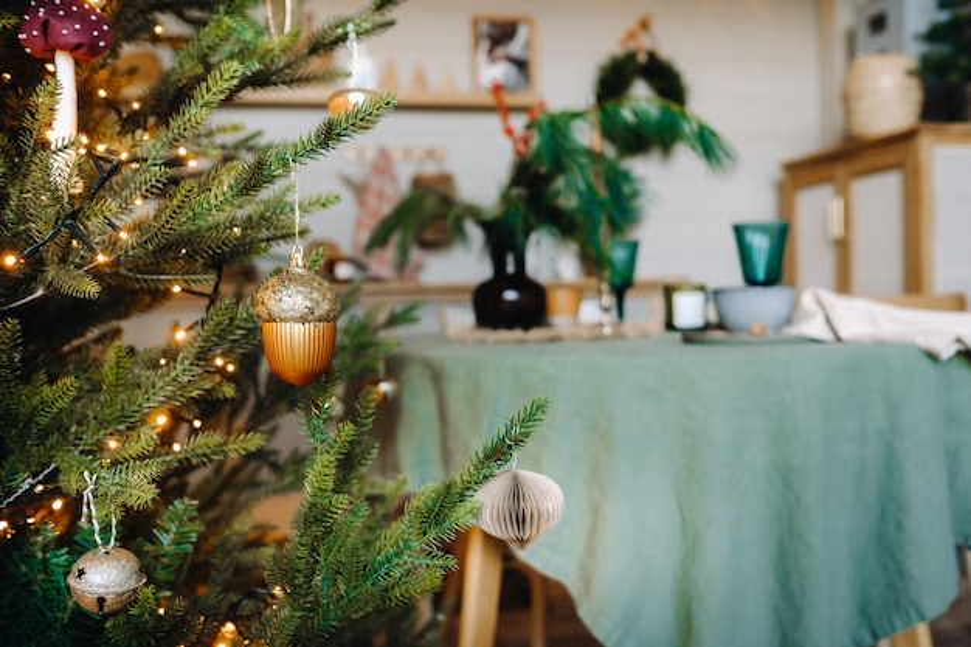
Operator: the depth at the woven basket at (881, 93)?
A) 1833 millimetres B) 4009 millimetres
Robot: B
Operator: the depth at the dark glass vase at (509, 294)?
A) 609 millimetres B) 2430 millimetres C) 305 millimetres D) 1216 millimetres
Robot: B
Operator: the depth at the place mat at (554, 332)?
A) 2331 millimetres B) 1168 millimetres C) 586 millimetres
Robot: A
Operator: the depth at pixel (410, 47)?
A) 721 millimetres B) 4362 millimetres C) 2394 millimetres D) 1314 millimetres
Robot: B
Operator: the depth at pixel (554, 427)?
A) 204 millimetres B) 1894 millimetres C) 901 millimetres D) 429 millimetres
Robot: B
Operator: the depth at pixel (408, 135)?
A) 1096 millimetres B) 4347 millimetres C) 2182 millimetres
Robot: B
